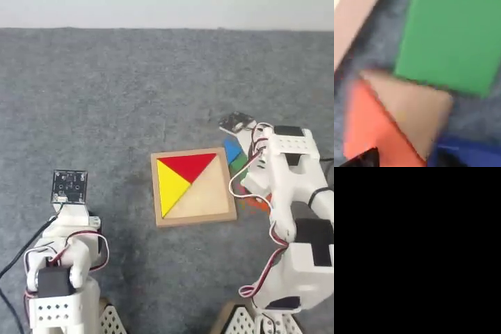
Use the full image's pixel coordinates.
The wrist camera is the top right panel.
What distance separates point [456, 61] from the camera? Give it in millimetres. Number only. 105
Check which of the orange triangle at [383, 151] and the green square at [458, 32] is farther from the camera. orange triangle
How far is the tan triangle at [412, 108] from where the picture was taken? Give it in millimetres. Number only. 114
Not the pixel distance, the real one: how far is the tan triangle at [412, 108] from the orange triangle at [383, 151]? Give it in millimetres. Number only. 25
please estimate depth for point [402, 87]
Give it in millimetres. Number only. 110
What is the distance between the camera and point [349, 31]? Give it in millimetres. Number only. 98
Camera distance of point [428, 42]? Give it in millimetres. Number only. 103
Report the depth value at point [474, 17]. Give it in millimetres. Number only. 99
